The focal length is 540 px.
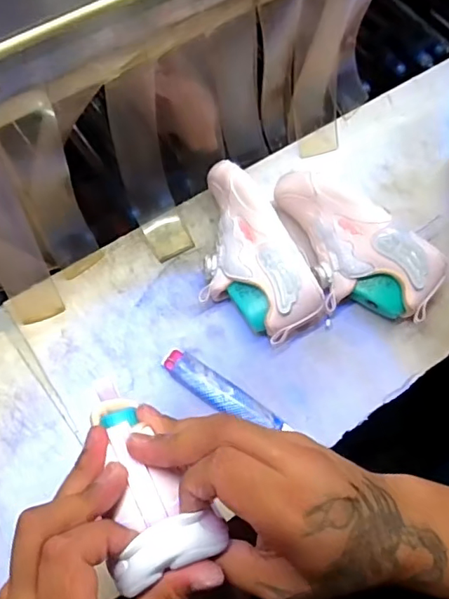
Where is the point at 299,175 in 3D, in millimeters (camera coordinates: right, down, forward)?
(72, -119, 531)

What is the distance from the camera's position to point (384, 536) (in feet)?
0.907

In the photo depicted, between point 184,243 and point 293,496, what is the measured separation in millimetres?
361

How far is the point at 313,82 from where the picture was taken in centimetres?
59.7

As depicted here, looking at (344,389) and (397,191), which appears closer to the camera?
(344,389)

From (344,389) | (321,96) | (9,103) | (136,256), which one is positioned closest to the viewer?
(9,103)

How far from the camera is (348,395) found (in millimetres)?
503

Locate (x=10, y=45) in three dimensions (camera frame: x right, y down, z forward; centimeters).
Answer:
(-13.8, -16.3, 35.5)

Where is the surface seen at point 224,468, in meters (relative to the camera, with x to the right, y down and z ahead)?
(0.000, 0.083, 0.258)

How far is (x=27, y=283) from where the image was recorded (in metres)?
0.509

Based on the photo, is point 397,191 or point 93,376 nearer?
point 93,376

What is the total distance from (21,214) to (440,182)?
436 mm

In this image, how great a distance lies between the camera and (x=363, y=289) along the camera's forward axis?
20.28 inches

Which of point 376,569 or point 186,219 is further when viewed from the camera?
point 186,219

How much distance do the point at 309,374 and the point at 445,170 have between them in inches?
11.25

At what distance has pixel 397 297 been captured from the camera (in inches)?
20.14

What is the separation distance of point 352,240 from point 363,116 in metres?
0.211

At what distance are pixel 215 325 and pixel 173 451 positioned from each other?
0.263 m

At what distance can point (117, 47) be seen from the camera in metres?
0.400

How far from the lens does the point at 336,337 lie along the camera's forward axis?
529mm

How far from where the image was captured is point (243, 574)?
284 millimetres

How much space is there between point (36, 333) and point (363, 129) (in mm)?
432

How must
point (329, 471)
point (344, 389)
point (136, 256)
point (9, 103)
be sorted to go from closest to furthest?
point (329, 471) → point (9, 103) → point (344, 389) → point (136, 256)
